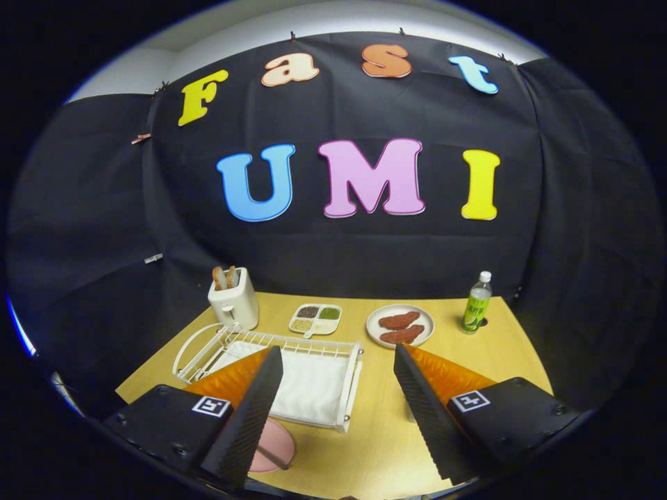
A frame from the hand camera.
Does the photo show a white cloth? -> Yep
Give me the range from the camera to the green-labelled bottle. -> About 19.8 inches
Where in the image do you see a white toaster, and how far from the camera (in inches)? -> (233, 300), 23.0 inches
